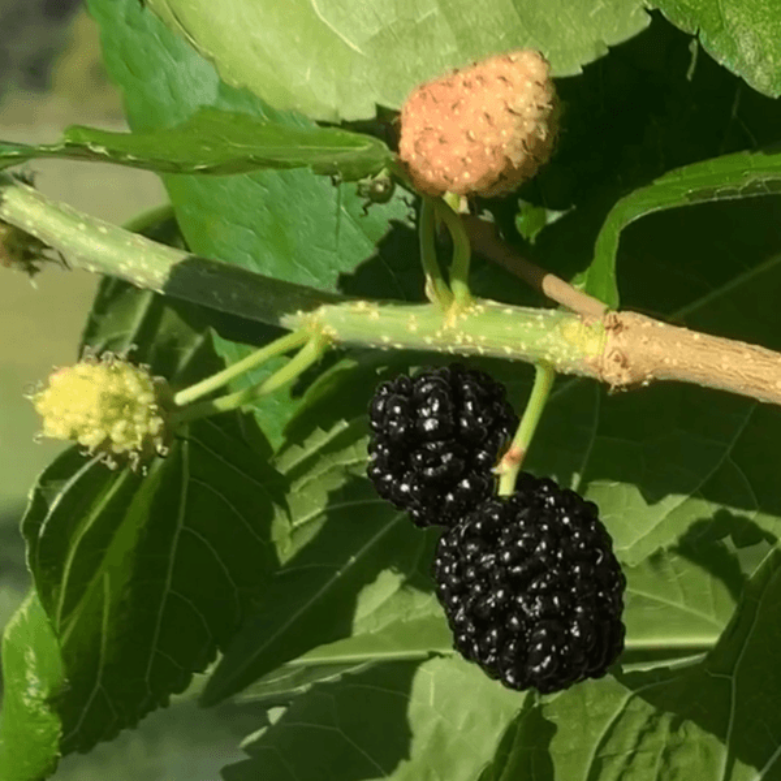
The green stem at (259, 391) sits 0.19m from the camera.
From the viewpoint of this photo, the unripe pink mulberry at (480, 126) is 0.17m away.
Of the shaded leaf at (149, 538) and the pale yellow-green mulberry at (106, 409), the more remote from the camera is the shaded leaf.
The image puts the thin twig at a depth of 0.19m.
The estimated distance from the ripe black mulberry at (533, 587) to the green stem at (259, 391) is 0.03m.
